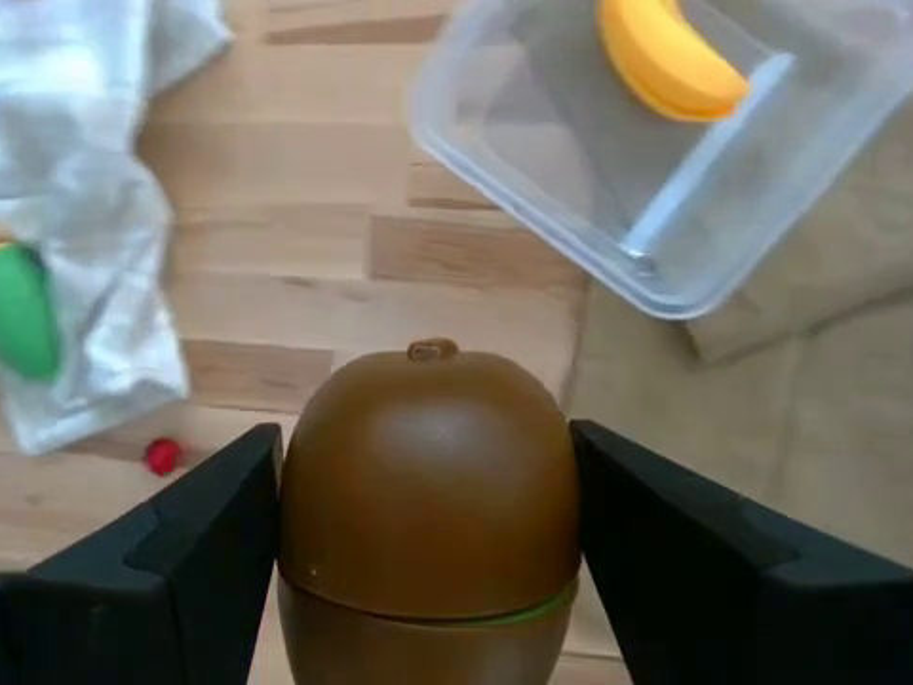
Operator: Toward the brown egg-shaped kiwi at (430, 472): must the yellow banana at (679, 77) shift left or right in the frame?
Robot: left
Operator: Is the measured width of the brown egg-shaped kiwi above 0.03 meters?
Robot: yes
Operator: quick one: in the image, would the brown egg-shaped kiwi go down or up to get to the yellow banana?
Robot: up
Operator: Is the brown egg-shaped kiwi supposed to come closer to the camera or go farther from the camera to get to the yellow banana?
Robot: farther
